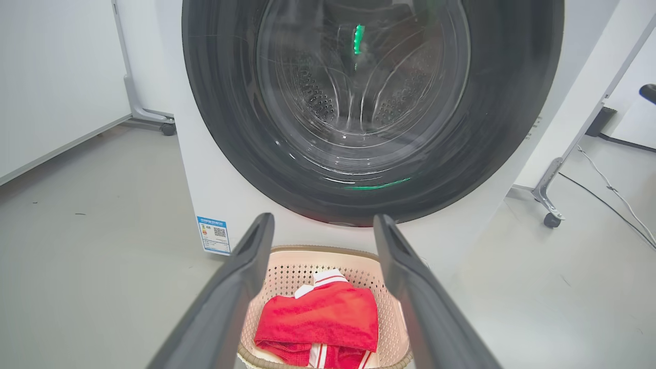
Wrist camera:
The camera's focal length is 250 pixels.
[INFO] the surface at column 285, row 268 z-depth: 45.3 cm.
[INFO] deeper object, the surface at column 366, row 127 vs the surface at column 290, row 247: The surface at column 290, row 247.
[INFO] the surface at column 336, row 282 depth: 41.5 cm.
